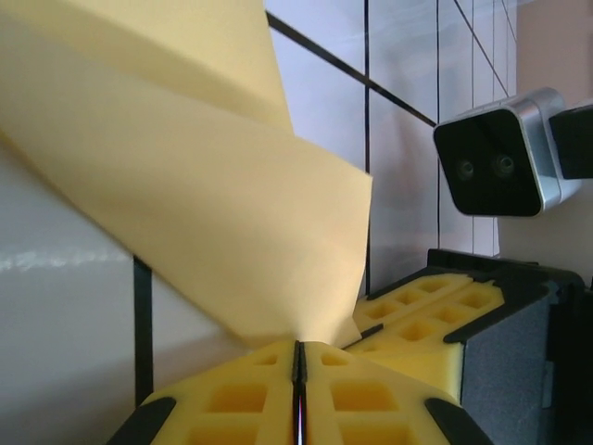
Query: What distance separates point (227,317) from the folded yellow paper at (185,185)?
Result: approximately 3.4 centimeters
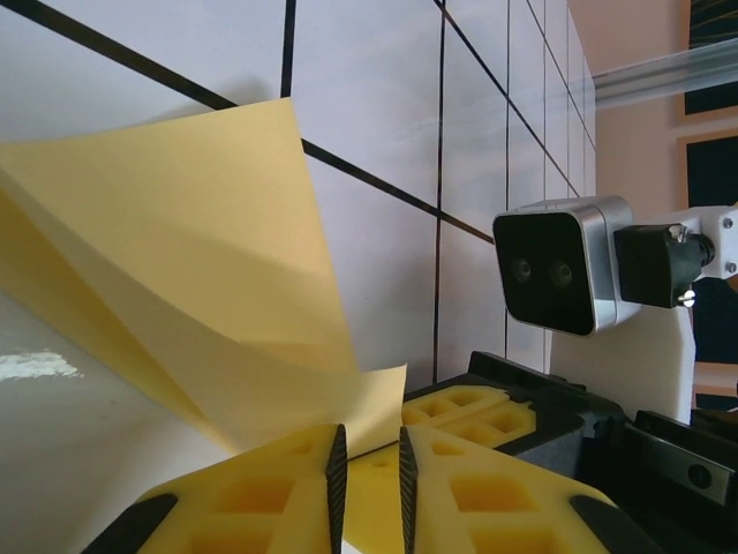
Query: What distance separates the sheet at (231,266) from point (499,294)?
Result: approximately 20.2 centimeters
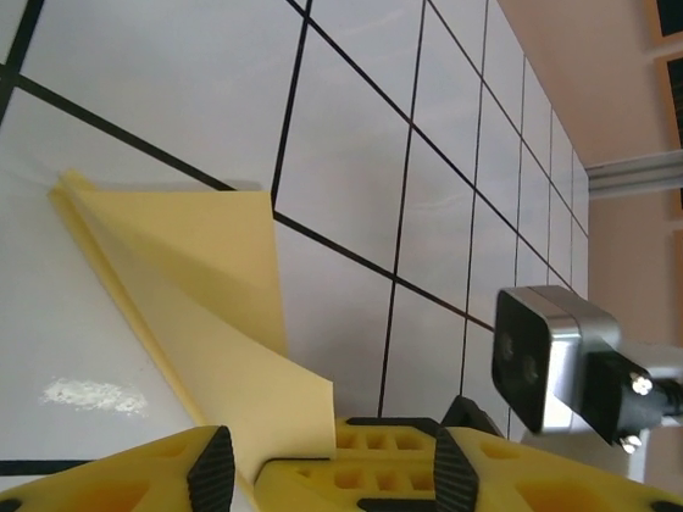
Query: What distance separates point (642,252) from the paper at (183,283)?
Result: approximately 74.4 centimeters
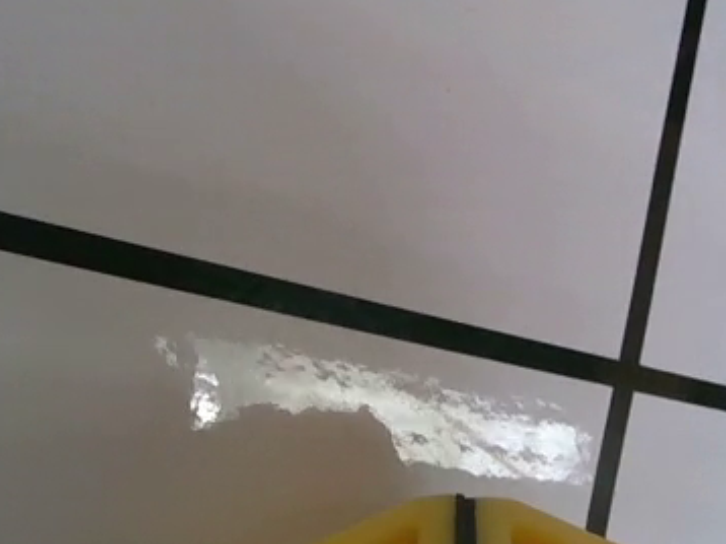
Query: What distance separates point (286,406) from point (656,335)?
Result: approximately 5.6 centimeters
